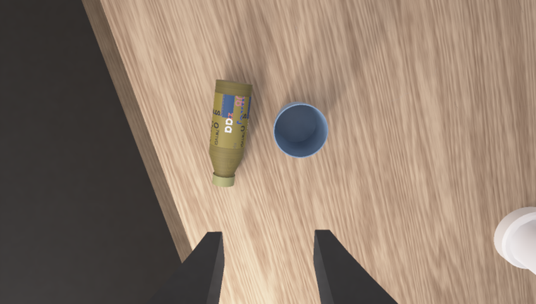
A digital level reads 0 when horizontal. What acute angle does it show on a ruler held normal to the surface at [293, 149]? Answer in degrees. 3
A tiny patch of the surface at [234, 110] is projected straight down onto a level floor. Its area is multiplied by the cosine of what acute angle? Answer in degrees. 17
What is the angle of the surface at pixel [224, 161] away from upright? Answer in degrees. 69
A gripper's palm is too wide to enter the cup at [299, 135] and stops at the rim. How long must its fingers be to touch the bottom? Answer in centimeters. 6.8
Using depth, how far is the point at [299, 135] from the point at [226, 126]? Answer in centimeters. 10.5
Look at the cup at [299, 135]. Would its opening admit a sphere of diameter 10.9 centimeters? No
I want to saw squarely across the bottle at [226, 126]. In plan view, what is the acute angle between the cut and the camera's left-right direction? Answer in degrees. 5
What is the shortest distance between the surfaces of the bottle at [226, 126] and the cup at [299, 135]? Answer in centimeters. 3.4
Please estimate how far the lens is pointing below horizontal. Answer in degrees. 76
